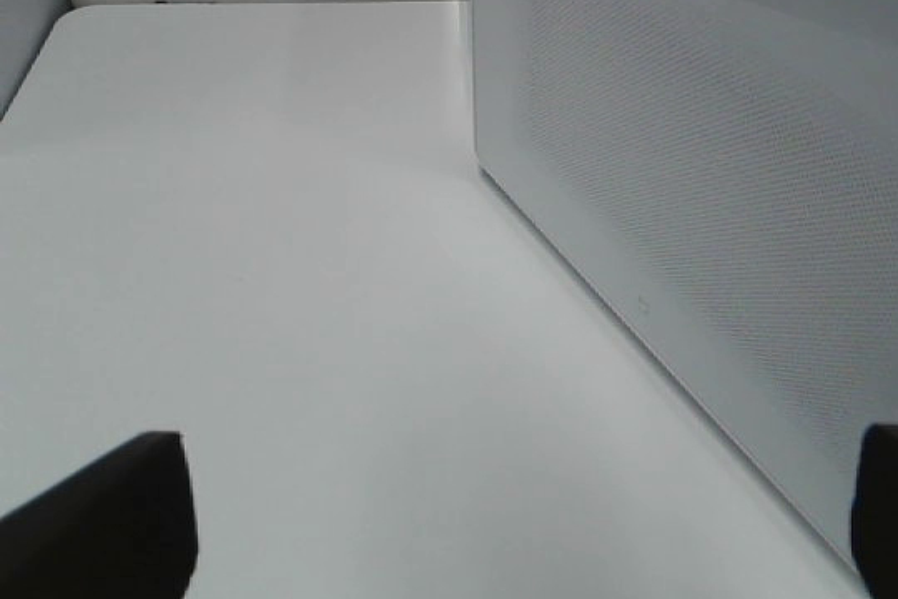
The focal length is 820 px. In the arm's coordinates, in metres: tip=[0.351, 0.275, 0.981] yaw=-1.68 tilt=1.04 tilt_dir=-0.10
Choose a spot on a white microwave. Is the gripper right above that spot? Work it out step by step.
White microwave: at (777, 123)
Where the gripper would land: below the picture
Offset right in the picture ≈ 0.089 m
Offset up in the picture ≈ 0.172 m
Picture right, in the arm's axes = (cos(yaw), sin(yaw)) = (cos(-1.68), sin(-1.68)) = (-0.109, -0.994)
Picture up, in the arm's axes = (-sin(yaw), cos(yaw)) = (0.994, -0.109)
Move = offset right × picture right + offset up × picture up = 0.089 × (-0.109, -0.994) + 0.172 × (0.994, -0.109) = (0.161, -0.107) m
Goal = tip + move = (0.351, 0.275) + (0.161, -0.107) = (0.512, 0.168) m
Length of the move = √(0.161² + (-0.107)²) = 0.193 m
Lined up (within 0.02 m)? 0.193 ≥ 0.02, so no
